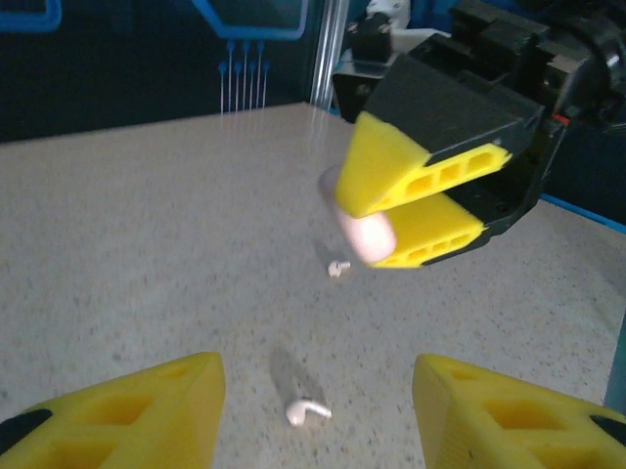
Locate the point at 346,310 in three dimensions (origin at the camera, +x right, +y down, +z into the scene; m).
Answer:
(0.031, 0.070, 0.347)

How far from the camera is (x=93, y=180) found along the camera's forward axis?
0.47 metres

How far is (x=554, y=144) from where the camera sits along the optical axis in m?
0.15

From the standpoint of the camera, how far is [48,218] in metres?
0.39

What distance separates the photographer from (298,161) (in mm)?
612

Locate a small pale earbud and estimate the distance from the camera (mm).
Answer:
(338, 268), 382 mm

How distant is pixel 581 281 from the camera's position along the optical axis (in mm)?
443

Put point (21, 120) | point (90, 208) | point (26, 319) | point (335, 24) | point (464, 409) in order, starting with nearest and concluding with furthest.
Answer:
point (464, 409) → point (26, 319) → point (90, 208) → point (21, 120) → point (335, 24)

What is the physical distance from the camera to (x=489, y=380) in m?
0.07

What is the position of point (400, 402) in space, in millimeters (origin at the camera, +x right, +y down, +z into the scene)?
(64, 123, 276)

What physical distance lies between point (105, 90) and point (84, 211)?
0.877 feet

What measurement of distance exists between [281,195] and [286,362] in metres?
0.27

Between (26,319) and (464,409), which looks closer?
(464,409)

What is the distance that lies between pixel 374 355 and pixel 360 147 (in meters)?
0.21

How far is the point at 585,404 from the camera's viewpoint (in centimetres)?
6.4

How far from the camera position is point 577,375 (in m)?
0.32

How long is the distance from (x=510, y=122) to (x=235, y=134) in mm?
597

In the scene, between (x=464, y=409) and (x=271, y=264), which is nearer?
(x=464, y=409)
